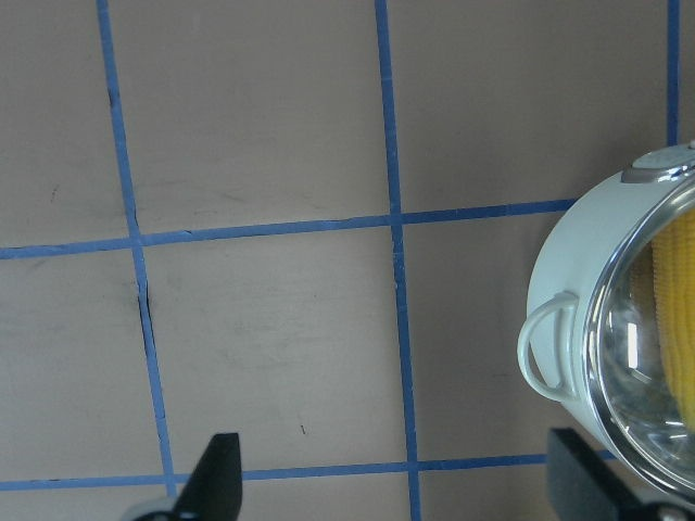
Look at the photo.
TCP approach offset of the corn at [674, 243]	20 cm
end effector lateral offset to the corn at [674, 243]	Right by 22 cm
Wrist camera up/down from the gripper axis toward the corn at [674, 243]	Up
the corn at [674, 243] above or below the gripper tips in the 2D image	Above
